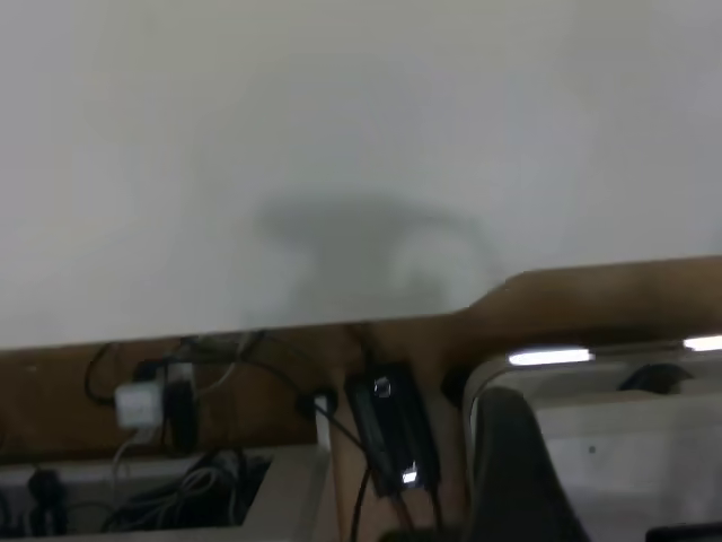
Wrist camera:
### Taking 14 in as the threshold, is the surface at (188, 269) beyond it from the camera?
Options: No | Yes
Yes

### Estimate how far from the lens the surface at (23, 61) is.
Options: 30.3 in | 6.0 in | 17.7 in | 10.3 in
17.7 in

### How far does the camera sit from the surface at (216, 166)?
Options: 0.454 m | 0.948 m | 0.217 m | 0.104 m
0.454 m

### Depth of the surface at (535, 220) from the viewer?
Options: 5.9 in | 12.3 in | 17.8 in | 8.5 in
17.8 in

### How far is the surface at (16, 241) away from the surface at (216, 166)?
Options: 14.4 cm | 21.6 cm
14.4 cm

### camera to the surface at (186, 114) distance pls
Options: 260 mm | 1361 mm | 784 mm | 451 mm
451 mm

